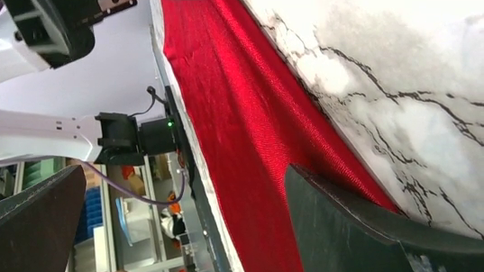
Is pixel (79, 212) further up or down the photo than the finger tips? Pixel (79, 212) is further down in the photo.
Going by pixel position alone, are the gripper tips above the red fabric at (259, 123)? No.
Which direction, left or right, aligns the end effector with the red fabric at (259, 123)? Relative to my fingers, the red fabric at (259, 123) is on my right.
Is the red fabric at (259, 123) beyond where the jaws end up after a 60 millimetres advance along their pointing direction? No
